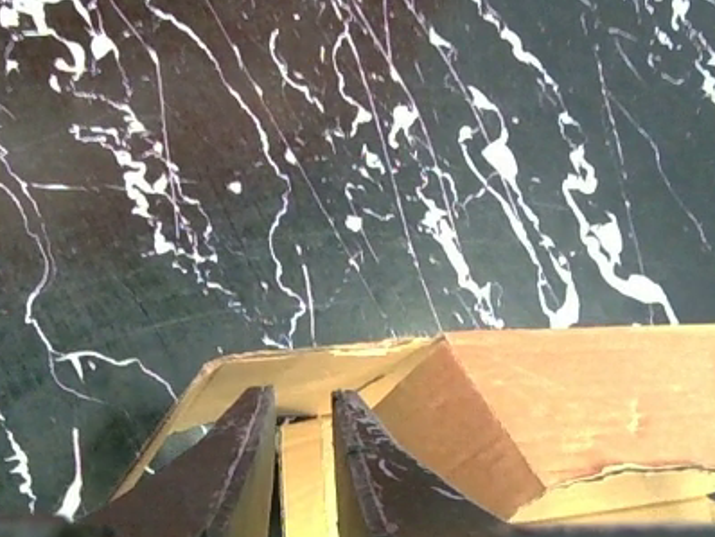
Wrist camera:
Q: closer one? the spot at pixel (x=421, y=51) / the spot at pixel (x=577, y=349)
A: spot at pixel (x=577, y=349)
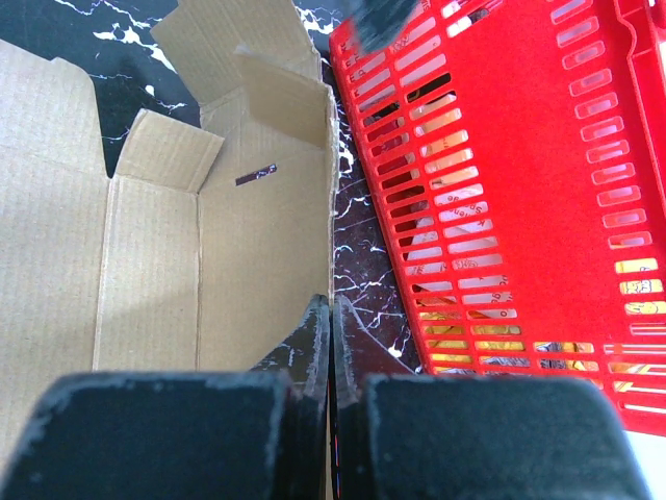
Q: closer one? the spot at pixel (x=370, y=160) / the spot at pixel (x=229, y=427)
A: spot at pixel (x=229, y=427)
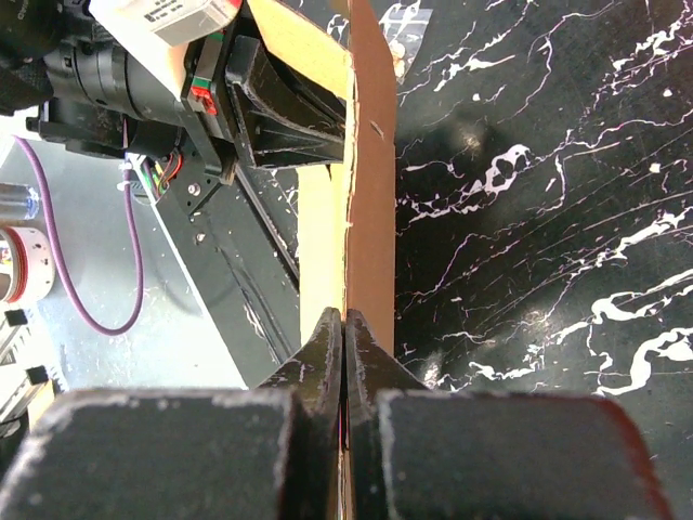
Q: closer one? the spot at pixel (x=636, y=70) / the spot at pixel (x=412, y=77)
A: spot at pixel (x=636, y=70)
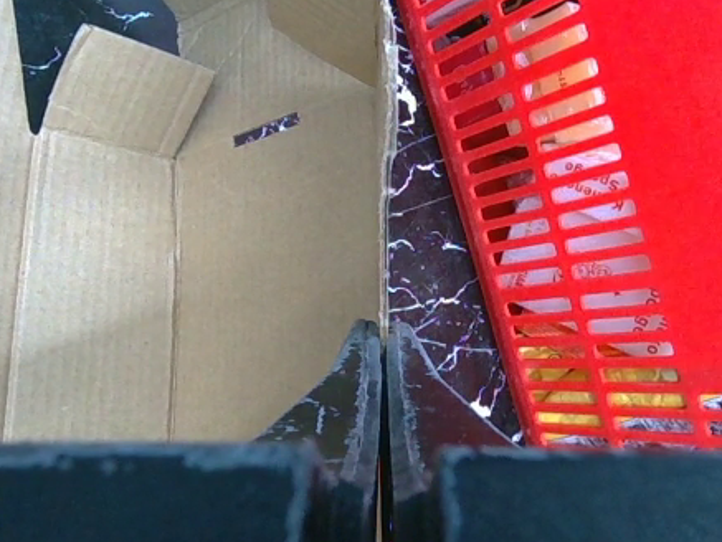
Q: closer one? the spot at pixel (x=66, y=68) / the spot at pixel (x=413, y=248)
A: spot at pixel (x=66, y=68)
